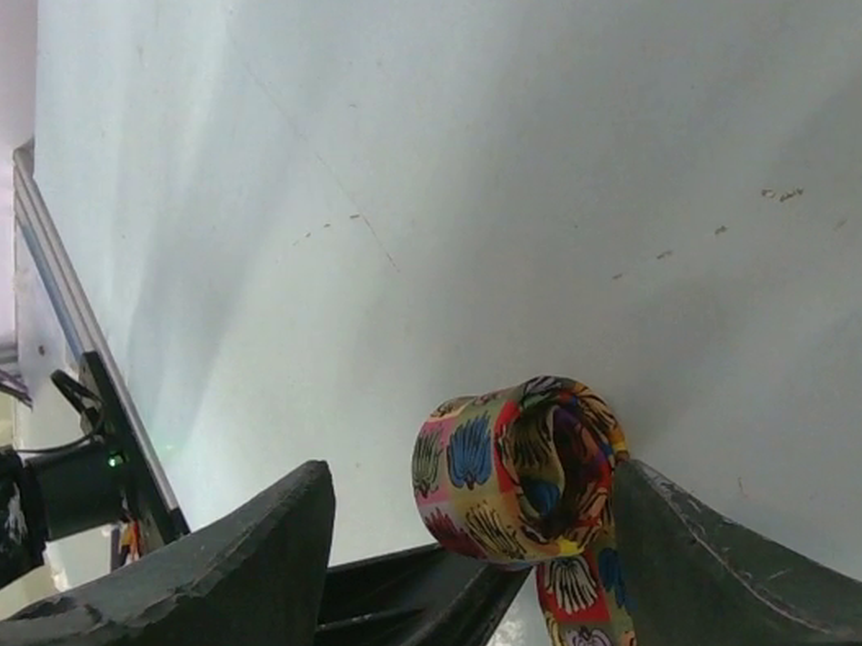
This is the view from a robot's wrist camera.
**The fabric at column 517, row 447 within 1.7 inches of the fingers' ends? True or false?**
True

